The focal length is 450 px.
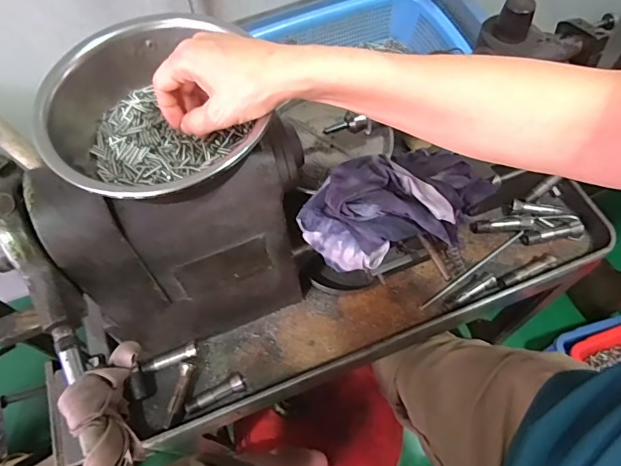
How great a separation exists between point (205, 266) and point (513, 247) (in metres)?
0.442

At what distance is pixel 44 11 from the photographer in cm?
68.5

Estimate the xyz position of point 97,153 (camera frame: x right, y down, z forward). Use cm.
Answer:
(-18.0, -6.7, 38.0)

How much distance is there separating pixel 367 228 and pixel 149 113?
0.714 feet

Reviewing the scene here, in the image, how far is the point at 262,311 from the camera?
1.996ft

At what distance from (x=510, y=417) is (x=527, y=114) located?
1.013 ft

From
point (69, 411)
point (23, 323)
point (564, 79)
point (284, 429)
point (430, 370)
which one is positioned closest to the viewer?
point (564, 79)

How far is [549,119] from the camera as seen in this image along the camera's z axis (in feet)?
0.965

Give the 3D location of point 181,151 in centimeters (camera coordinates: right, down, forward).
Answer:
(-10.8, -6.8, 37.7)

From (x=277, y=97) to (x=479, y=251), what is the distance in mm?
445

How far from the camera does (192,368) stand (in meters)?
0.564

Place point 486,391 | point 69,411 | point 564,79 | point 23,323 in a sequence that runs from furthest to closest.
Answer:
point 486,391 → point 23,323 → point 69,411 → point 564,79

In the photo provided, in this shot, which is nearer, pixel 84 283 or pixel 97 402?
pixel 97 402

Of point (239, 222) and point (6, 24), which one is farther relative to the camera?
point (6, 24)

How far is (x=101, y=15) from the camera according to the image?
0.712 metres

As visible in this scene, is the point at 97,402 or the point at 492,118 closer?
the point at 492,118

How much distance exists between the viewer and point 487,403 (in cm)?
47.9

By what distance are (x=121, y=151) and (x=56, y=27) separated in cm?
48.5

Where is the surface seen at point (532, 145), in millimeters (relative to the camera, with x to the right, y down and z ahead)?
(149, -59, 307)

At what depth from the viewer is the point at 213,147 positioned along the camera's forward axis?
0.379 m

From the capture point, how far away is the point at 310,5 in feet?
2.281

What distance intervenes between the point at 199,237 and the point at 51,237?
124 mm

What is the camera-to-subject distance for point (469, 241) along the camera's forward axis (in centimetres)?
65.9
